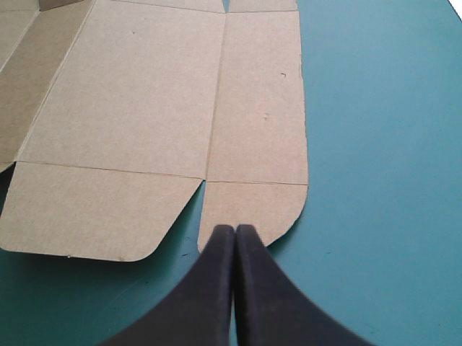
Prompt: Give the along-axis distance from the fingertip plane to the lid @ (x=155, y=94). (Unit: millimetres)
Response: around 312 millimetres

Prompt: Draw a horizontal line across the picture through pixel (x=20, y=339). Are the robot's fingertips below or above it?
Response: above

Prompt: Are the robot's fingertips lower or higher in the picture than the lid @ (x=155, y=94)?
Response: lower

